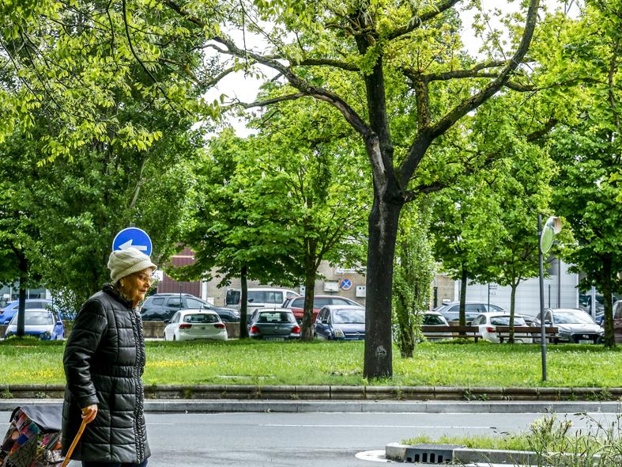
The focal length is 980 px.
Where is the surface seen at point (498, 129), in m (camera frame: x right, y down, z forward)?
(3.45, -1.91, 17.97)

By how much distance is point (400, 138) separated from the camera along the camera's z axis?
75.2 feet

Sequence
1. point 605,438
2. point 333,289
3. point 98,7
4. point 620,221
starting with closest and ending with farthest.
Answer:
point 605,438, point 98,7, point 620,221, point 333,289

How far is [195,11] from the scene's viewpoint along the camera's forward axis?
15.3m

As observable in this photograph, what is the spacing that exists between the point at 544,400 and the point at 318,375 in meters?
4.13

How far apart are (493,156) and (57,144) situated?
8808mm

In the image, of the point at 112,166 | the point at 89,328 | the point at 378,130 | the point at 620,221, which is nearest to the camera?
the point at 89,328

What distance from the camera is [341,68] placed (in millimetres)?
18097

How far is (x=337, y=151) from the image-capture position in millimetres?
36427

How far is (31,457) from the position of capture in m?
6.24

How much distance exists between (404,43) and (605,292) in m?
21.4

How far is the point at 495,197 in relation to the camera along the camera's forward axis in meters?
26.4

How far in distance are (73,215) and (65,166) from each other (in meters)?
1.15

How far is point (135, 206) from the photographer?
2269cm

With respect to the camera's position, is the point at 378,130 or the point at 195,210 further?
the point at 195,210

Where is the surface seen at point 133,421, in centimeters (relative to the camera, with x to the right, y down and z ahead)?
(-99, 104, 554)

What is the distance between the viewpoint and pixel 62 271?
22.6 m

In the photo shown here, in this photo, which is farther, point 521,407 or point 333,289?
point 333,289

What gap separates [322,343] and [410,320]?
10582 millimetres

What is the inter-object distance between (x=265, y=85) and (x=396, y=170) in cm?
1009

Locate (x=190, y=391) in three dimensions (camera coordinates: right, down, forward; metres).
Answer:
(-1.99, 2.62, 16.49)

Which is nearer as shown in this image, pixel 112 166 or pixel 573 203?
pixel 112 166

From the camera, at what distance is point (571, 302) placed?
69.7 m
